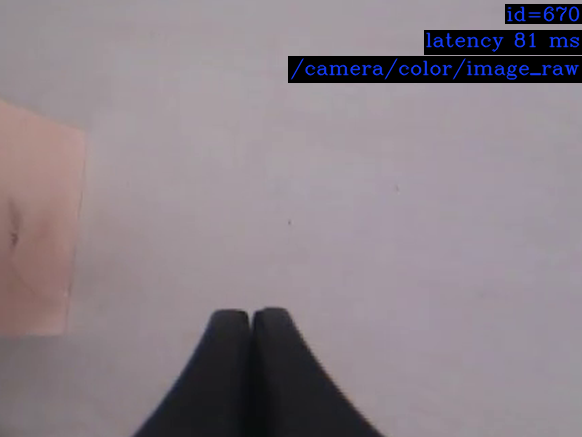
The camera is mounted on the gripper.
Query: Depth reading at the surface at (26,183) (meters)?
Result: Approximately 0.239 metres.
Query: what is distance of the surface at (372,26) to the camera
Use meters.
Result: Roughly 0.220 metres.
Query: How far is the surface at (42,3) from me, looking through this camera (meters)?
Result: It's 0.285 metres away.
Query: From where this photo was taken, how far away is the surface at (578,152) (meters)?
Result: Approximately 0.190 metres.
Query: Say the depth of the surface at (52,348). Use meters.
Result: Its depth is about 0.257 metres.
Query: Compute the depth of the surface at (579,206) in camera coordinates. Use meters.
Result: Maybe 0.188 metres.
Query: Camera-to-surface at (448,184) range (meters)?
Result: About 0.203 metres from the camera.
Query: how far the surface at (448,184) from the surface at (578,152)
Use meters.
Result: roughly 0.035 metres
